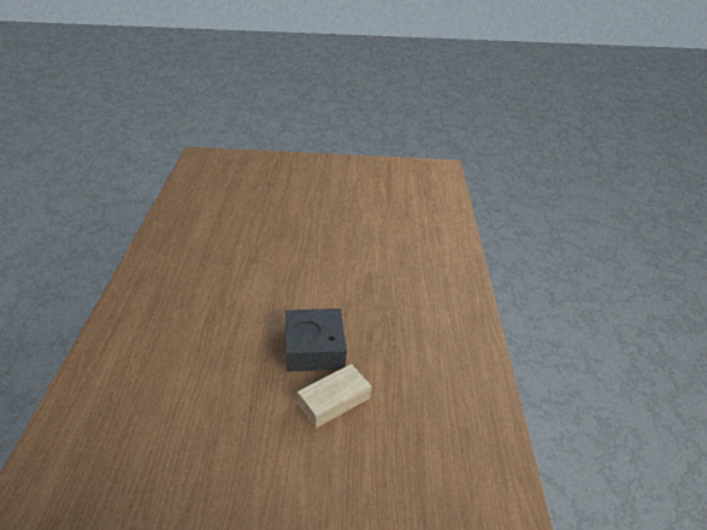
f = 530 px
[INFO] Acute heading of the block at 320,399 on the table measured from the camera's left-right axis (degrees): 36
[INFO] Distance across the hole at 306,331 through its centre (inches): 1.5
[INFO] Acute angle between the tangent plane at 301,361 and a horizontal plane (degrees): 90
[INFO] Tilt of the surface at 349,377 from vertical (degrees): 90
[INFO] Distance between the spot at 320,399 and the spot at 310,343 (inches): 3.1
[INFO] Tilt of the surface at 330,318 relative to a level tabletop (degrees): 0
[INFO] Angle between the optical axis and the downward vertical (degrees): 51
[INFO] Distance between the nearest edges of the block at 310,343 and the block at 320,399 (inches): 0.5
